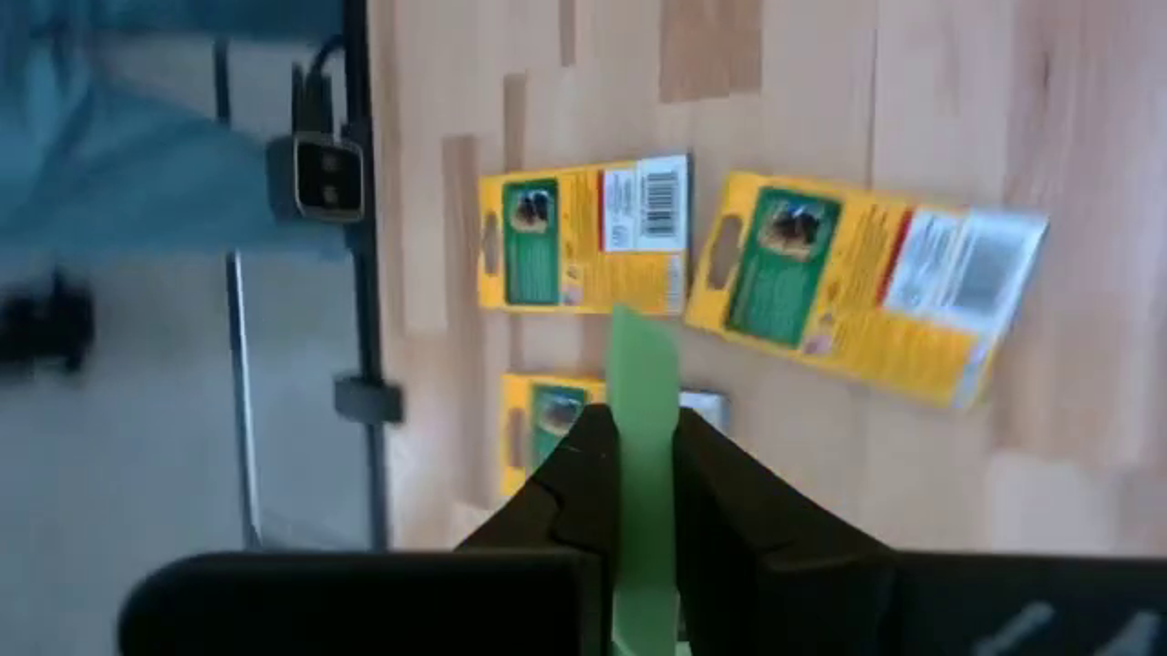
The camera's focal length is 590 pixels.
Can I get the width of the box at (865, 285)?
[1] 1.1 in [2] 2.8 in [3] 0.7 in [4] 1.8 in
[2]
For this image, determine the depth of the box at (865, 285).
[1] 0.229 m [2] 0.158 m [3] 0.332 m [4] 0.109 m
[1]
